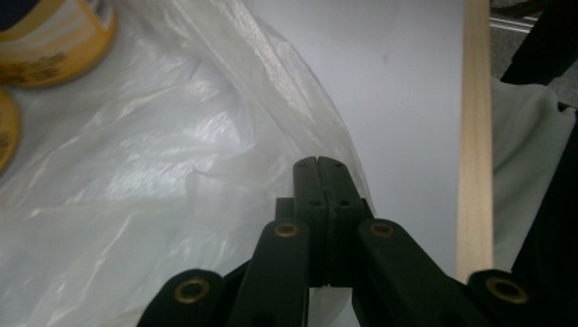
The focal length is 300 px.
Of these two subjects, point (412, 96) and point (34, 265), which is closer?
point (34, 265)

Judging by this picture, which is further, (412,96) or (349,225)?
(412,96)

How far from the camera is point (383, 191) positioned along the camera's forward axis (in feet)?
0.41

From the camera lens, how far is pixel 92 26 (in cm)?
12.1

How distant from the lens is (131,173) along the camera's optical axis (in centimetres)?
11.6

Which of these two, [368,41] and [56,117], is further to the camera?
[368,41]

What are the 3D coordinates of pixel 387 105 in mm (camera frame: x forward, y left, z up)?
(136, -46, 27)

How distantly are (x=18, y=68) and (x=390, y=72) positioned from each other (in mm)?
155

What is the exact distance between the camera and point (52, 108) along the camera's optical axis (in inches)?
4.85

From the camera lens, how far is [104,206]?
11.1 centimetres

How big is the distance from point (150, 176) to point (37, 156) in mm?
45

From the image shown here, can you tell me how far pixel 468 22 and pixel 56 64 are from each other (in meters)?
0.20

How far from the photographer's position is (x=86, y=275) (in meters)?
0.10

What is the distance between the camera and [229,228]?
0.09m

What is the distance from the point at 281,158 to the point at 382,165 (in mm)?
48

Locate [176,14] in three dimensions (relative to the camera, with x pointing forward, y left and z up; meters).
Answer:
(0.142, 0.054, 0.072)

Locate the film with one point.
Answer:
(206,156)

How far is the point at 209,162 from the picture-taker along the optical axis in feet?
0.36
